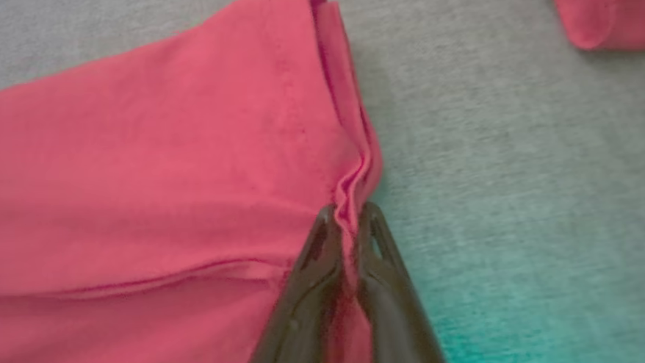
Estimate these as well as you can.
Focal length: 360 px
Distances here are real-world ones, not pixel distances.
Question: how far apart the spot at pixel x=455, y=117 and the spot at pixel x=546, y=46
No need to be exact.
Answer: 4 centimetres or so.

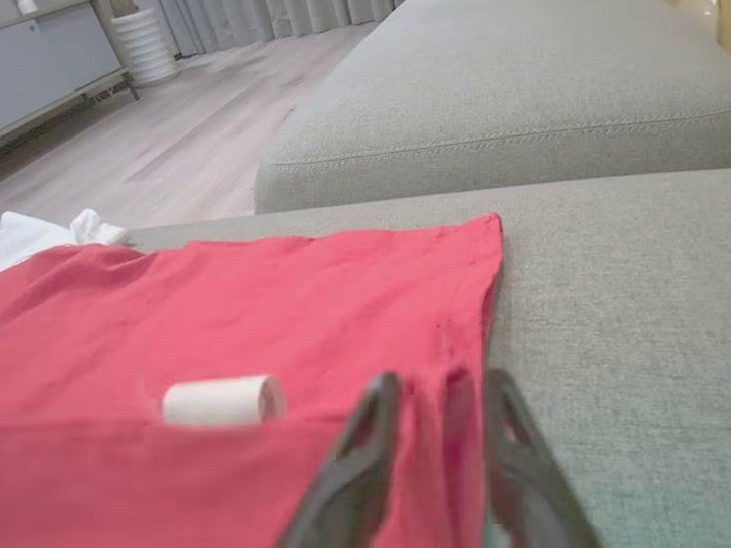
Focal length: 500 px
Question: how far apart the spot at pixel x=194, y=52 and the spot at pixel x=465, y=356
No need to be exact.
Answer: 437 centimetres or so.

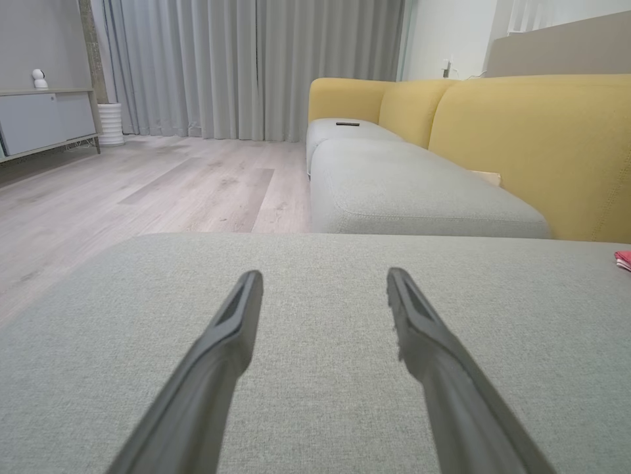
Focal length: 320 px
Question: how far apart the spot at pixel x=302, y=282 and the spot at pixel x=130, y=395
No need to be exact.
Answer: 20 centimetres or so.

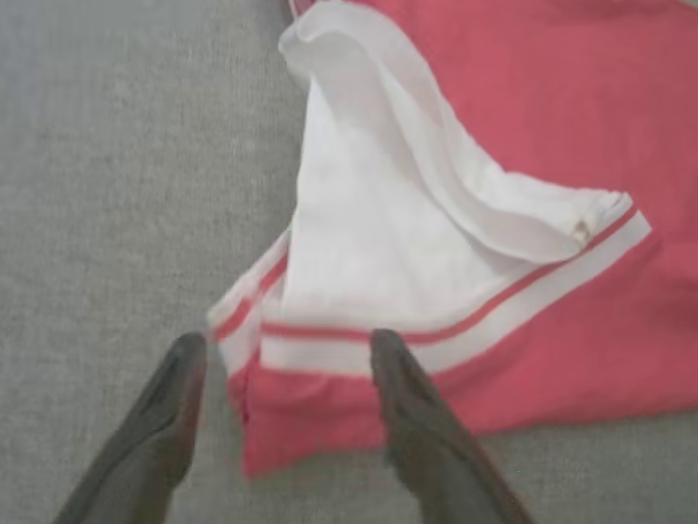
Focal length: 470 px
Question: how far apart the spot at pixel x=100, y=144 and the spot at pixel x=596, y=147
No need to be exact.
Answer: 21 centimetres or so.

